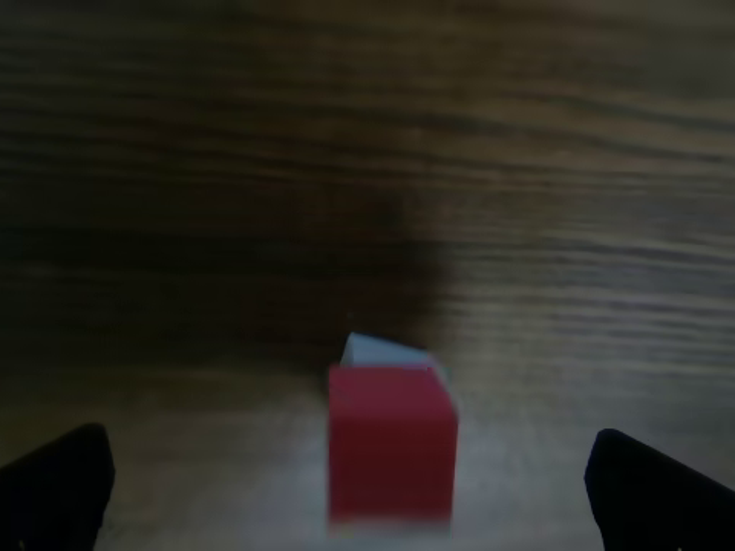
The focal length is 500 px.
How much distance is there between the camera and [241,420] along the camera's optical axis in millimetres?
148

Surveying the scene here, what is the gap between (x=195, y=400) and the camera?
0.14m

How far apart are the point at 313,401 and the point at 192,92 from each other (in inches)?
3.72

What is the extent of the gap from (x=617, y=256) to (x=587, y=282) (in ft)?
0.04

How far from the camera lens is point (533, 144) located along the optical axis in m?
0.14

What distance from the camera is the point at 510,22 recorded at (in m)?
0.14

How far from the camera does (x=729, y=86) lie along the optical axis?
0.478 feet

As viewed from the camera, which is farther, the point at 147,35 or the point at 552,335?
the point at 552,335

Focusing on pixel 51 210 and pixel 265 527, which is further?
pixel 265 527

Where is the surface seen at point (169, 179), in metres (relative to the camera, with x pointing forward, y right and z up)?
(0.134, -0.055, 0.026)

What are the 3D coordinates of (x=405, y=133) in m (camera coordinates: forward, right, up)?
(0.139, 0.010, 0.039)

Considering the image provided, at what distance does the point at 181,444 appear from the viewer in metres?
0.15

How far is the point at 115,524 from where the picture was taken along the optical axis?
0.15 meters

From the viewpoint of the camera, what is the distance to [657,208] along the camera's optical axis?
149mm

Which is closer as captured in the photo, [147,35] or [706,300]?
[147,35]

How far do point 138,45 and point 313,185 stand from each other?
59 millimetres

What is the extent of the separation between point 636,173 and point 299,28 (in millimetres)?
104
